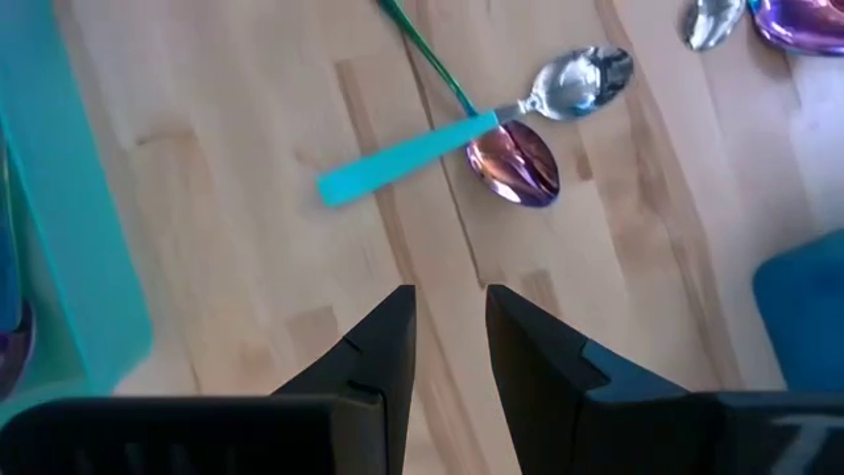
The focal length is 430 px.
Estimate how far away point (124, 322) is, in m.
0.226
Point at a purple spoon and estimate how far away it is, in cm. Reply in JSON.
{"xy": [798, 24], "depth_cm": 25.2}
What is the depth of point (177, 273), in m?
0.248
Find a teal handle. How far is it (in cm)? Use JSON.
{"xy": [379, 169], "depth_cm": 25.3}
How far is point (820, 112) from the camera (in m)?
0.273
